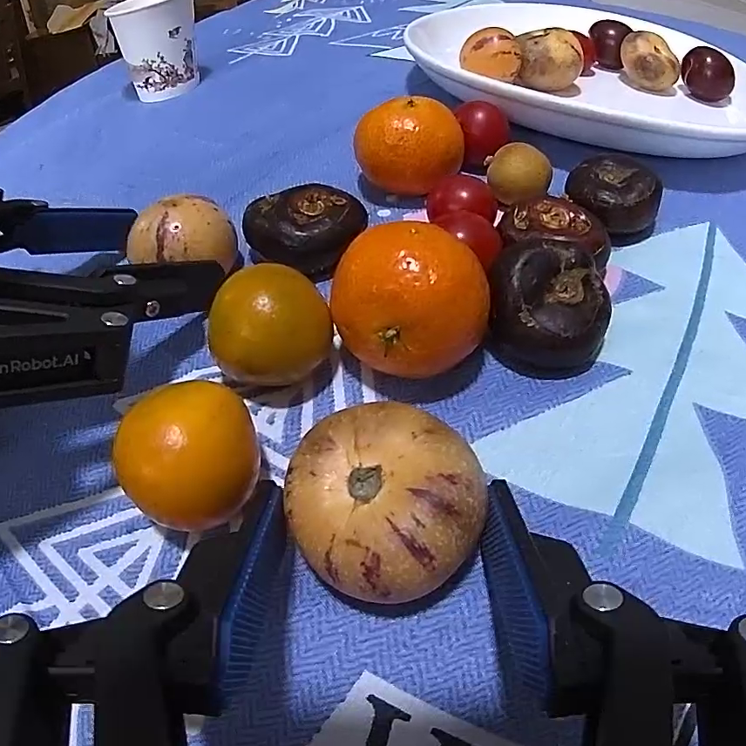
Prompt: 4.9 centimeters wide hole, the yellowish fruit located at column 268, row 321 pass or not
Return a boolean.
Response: True

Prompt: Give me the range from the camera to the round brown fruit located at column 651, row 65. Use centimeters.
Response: Approximately 27.9 centimeters.

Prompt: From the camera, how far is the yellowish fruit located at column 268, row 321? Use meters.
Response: Estimated at 0.144 meters.

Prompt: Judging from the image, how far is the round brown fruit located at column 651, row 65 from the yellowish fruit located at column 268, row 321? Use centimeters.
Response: The distance is about 30.3 centimeters.

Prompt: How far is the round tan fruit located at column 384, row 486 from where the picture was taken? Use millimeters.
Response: It's about 107 millimeters away.

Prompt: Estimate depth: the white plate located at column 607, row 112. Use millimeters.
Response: The camera is 204 millimeters from the white plate located at column 607, row 112.

